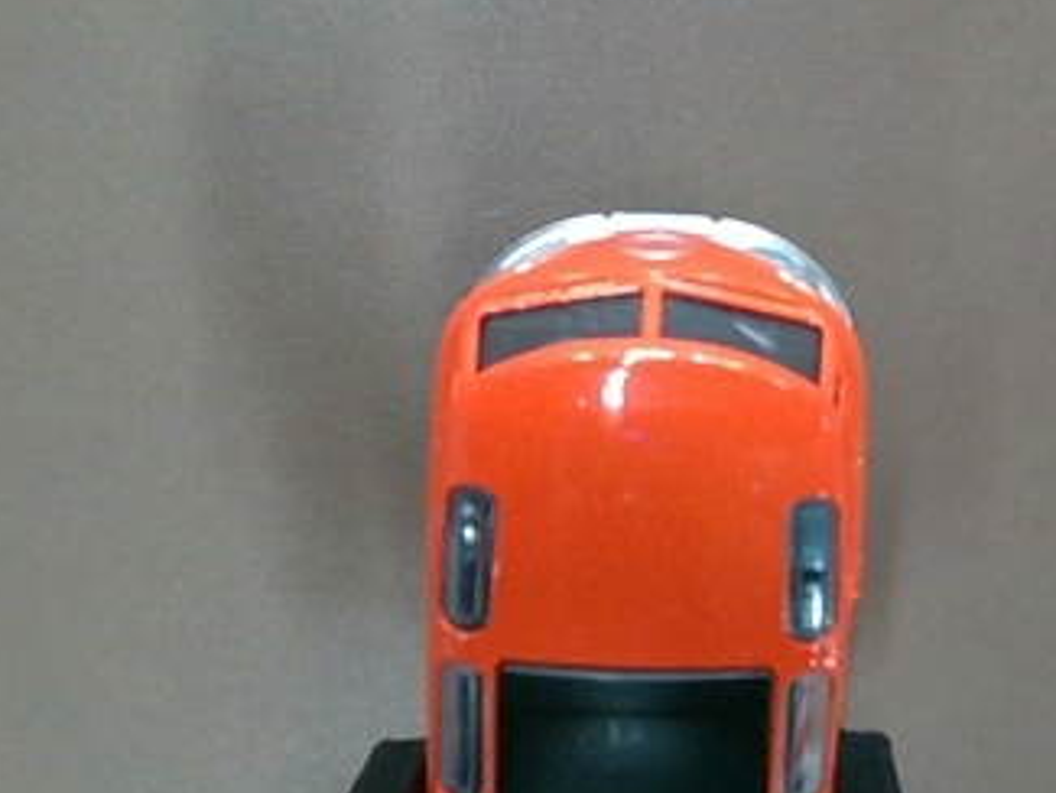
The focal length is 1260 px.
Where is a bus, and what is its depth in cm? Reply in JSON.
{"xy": [648, 456], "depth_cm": 11.9}
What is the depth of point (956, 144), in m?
0.175
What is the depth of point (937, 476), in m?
0.179
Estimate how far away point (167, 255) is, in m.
0.167
